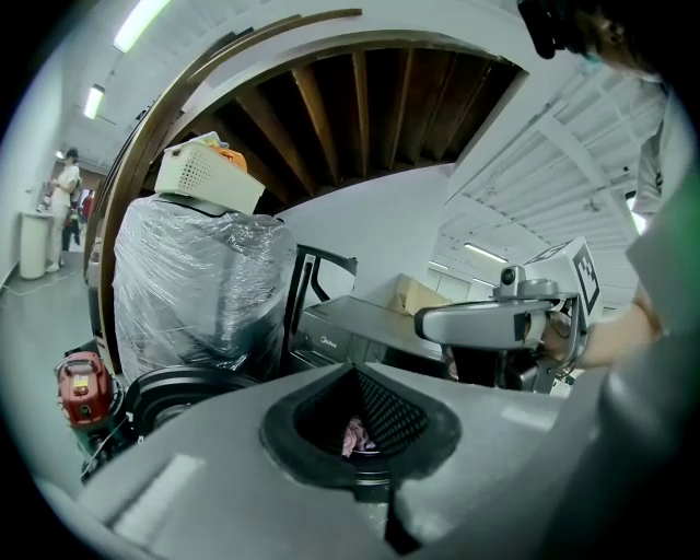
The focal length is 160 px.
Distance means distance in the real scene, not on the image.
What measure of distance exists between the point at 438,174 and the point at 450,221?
136.4 centimetres

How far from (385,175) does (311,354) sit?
167.1 cm

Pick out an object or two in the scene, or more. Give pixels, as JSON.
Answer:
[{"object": "cream crate", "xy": [208, 176]}]

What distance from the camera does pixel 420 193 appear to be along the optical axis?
4.958 ft

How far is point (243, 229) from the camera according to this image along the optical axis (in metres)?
0.36

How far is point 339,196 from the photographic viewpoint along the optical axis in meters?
1.49

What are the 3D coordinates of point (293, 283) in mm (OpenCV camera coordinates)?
(-382, 16, 1071)

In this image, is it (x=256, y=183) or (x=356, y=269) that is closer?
(x=256, y=183)

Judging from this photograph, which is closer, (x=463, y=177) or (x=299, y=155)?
(x=299, y=155)

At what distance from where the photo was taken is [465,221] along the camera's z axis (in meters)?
2.37

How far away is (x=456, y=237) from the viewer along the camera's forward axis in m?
3.08

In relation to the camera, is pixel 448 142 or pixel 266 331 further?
pixel 448 142

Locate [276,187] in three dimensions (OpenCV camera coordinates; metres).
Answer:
(-0.629, -0.796, 1.216)

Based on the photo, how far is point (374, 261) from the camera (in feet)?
5.17

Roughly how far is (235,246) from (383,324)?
0.49m

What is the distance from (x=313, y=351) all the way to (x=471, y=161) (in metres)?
1.93

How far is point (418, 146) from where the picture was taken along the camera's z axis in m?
1.15

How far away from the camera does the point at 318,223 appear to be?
151.5cm
